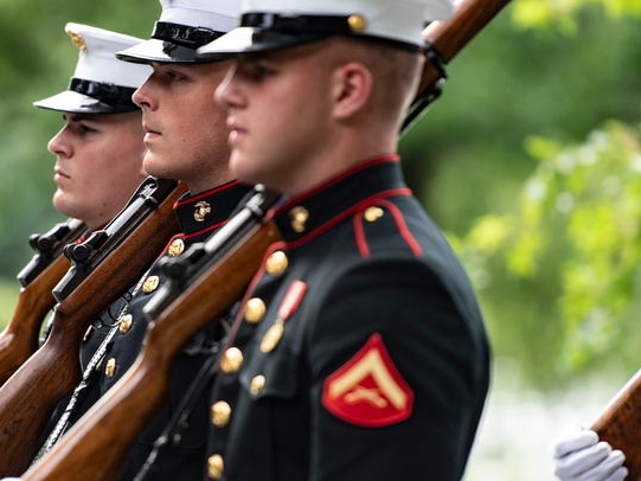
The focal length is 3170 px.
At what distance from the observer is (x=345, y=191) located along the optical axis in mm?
5536

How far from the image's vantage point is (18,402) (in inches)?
320

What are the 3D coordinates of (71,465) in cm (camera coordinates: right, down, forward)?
(-45, 41, 573)

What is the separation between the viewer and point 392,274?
5.22m

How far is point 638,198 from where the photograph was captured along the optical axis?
14268mm

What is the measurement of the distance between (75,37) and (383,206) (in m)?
4.14

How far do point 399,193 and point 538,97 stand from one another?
68.2 ft

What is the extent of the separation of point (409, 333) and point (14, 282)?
5919 centimetres

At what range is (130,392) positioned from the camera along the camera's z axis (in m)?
5.83

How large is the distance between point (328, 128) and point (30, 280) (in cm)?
371

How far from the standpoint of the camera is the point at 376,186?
554cm

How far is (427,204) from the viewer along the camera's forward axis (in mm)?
28290

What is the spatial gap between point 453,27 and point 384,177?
1.48 metres

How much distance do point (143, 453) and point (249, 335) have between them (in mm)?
2160

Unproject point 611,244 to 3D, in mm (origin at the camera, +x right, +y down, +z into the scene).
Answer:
(1367, 19, 14861)

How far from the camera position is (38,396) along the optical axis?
8.20m

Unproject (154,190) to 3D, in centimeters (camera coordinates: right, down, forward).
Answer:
(-44, -13, 835)

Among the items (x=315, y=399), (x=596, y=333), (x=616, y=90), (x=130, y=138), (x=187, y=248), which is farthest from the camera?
(x=616, y=90)

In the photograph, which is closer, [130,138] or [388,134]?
[388,134]

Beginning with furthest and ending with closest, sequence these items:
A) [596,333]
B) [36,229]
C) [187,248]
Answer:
[36,229]
[596,333]
[187,248]

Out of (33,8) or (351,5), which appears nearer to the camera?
(351,5)

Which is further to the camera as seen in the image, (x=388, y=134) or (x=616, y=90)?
(x=616, y=90)

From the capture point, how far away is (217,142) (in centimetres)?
773
